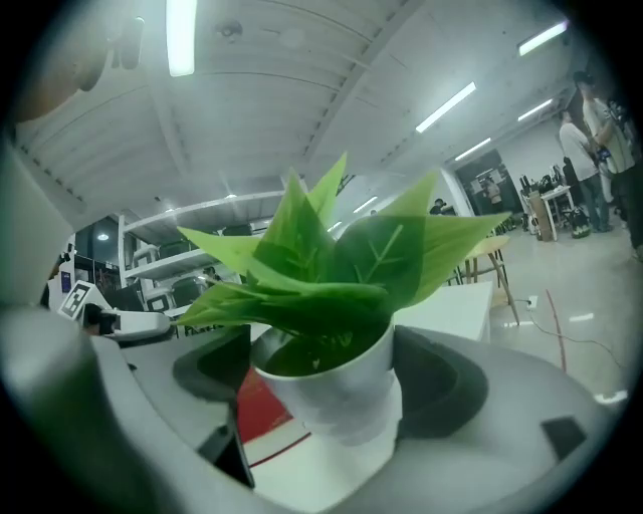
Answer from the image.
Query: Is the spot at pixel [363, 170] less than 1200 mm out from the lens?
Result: No.
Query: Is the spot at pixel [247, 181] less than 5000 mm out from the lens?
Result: Yes.
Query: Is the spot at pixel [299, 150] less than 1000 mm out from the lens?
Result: No.
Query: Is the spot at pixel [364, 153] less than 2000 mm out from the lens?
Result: No.
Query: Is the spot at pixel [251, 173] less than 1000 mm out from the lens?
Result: No.
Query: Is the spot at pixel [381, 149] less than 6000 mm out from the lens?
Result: Yes.
